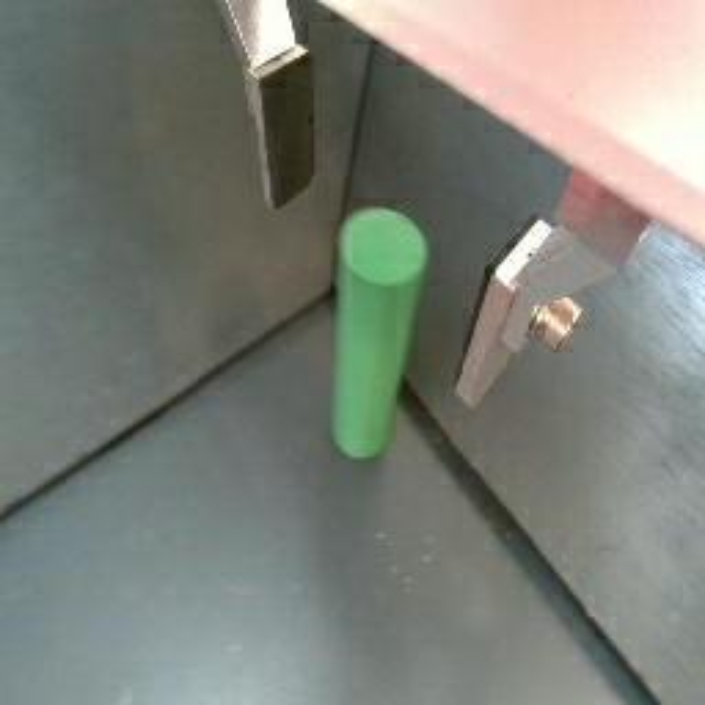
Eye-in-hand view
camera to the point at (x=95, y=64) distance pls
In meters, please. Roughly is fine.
0.21m.

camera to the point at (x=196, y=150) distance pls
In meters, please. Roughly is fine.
0.23m.

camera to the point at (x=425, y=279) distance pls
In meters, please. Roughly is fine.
0.25m.

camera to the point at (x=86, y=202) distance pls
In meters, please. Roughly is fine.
0.21m.

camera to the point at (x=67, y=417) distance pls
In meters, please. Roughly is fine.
0.21m.

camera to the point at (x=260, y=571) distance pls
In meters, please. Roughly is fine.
0.20m.

